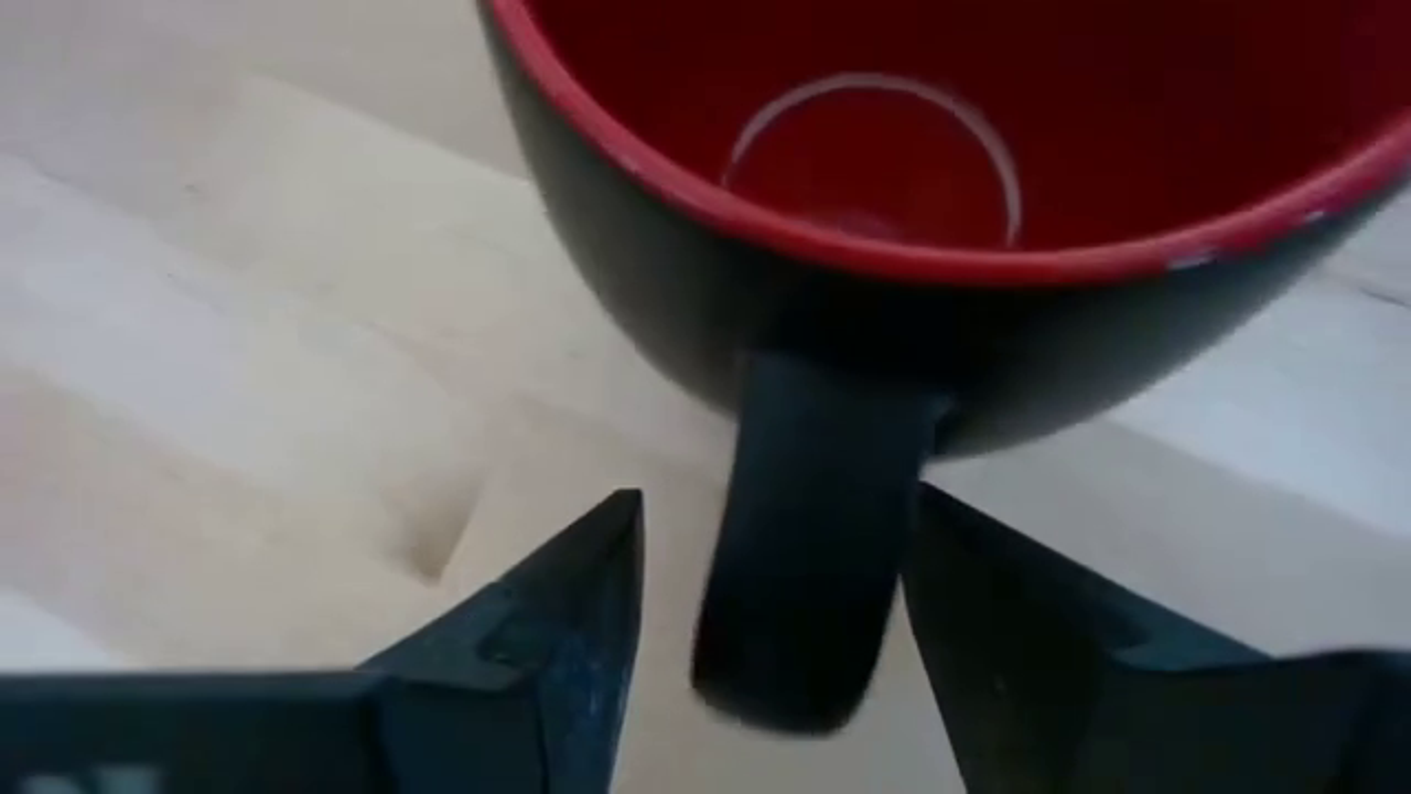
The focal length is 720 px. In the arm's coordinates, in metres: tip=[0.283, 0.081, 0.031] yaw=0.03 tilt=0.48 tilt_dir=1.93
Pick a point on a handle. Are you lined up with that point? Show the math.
Handle: at (834, 428)
Spot straight below the gripper: (774, 520)
Offset right in the picture ≈ 0.008 m
Offset up in the picture ≈ 0.012 m
Picture right, in the arm's axes = (cos(yaw), sin(yaw)) = (cos(0.03), sin(0.03)) = (1.000, 0.030)
Picture up, in the arm's axes = (-sin(yaw), cos(yaw)) = (-0.030, 1.000)
Move = offset right * picture right + offset up * picture up = 0.008 * (1.000, 0.030) + 0.012 * (-0.030, 1.000) = (0.008, 0.012) m
Target = tip + move = (0.283, 0.081) + (0.008, 0.012) = (0.291, 0.093) m
Distance to move = sqrt(0.008^2 + 0.012^2) = 0.014 m
Lined up (within 0.02 m)? 0.014 < 0.02, so yes
